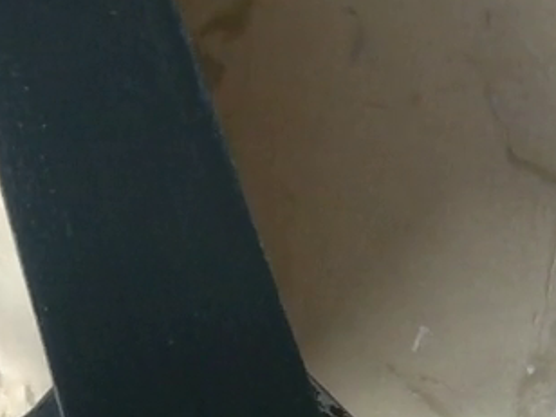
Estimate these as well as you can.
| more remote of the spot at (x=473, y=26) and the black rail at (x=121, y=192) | the spot at (x=473, y=26) |
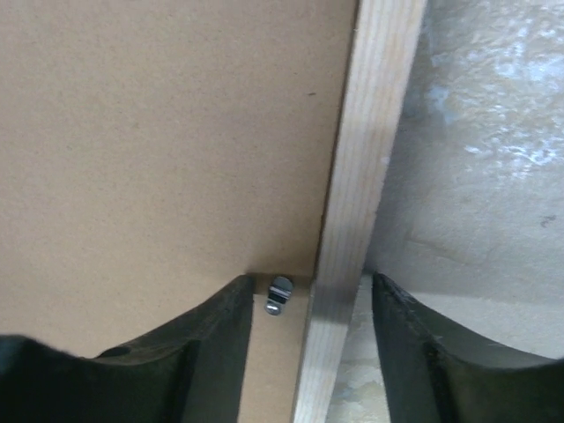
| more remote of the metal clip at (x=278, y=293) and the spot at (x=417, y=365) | the metal clip at (x=278, y=293) |
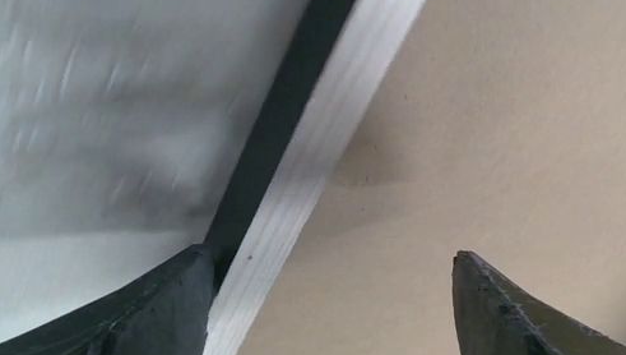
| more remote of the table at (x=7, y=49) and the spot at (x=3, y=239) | the spot at (x=3, y=239) |
